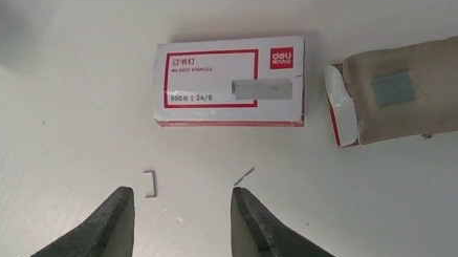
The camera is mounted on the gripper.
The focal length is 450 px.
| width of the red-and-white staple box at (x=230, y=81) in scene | 3.8 cm. |
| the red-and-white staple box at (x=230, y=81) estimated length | 6.6 cm. |
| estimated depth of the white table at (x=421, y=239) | 18.9 cm. |
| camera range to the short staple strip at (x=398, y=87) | 18.7 cm. |
